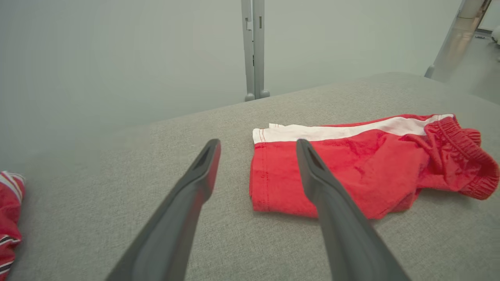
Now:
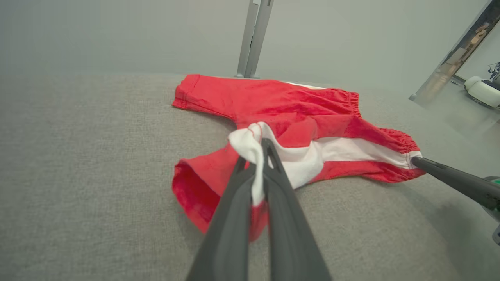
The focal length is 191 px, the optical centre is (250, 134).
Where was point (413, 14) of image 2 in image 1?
out of view
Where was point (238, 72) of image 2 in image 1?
[248, 92]
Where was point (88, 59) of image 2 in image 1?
[121, 114]
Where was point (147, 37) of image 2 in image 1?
[164, 84]
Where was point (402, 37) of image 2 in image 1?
[401, 13]
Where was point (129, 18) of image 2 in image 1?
[146, 73]
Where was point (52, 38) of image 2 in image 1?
[91, 105]
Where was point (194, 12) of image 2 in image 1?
[198, 52]
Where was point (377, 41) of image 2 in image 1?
[377, 25]
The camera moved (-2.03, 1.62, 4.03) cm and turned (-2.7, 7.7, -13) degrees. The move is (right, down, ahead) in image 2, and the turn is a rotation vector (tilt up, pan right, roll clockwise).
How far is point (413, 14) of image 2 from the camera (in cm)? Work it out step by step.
Same point in image 1: out of view, so can't triangulate
Depth ≈ 73.2 cm
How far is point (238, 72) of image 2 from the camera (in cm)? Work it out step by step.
Same point in image 1: (248, 92)
Lens distortion: small
Without the rotation = (248, 92) rotated by (2.7, -7.7, 13) degrees = (233, 80)
Parallax in y = 80 - 72 = 8 px, too small to triangulate
Depth ≈ 69.4 cm
